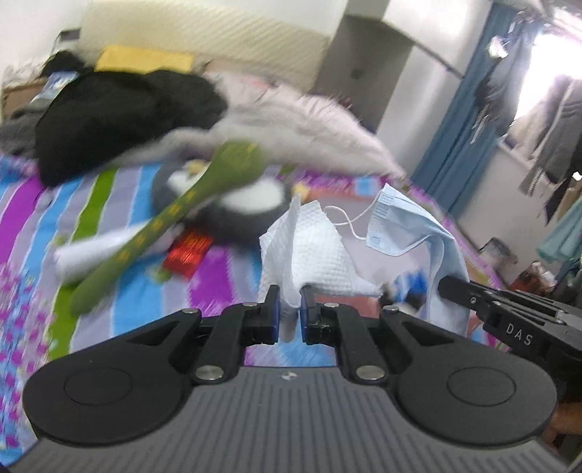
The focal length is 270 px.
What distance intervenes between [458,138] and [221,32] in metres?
2.128

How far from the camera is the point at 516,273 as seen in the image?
1.681 m

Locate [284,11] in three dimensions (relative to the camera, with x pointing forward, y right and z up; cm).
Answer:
(148.2, -4.4, 154.6)

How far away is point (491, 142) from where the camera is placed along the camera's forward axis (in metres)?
1.732

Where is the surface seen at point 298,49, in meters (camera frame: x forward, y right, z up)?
(1.713, 0.062, 1.332)

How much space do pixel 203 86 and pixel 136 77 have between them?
1.229 feet

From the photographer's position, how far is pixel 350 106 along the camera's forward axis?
2056mm

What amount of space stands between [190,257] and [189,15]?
1.746 m

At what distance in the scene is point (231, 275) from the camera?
0.458 meters

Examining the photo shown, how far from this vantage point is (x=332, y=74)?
1938 millimetres

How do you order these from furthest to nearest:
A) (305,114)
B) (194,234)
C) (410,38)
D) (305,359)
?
(410,38) → (305,114) → (194,234) → (305,359)

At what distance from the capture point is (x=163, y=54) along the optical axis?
1.338m

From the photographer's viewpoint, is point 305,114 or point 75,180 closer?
point 75,180

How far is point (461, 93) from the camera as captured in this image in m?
1.870

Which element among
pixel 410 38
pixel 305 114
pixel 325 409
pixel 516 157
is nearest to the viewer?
pixel 325 409

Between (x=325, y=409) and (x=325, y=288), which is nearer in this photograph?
(x=325, y=409)

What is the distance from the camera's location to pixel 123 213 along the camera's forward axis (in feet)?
1.526

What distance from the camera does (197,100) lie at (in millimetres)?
833

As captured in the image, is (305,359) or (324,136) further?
(324,136)

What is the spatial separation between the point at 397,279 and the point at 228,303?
35.3cm

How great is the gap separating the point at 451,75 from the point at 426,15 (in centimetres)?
64.6

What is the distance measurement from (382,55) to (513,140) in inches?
47.33

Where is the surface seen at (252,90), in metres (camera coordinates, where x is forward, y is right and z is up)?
(1.121, -0.174, 0.628)
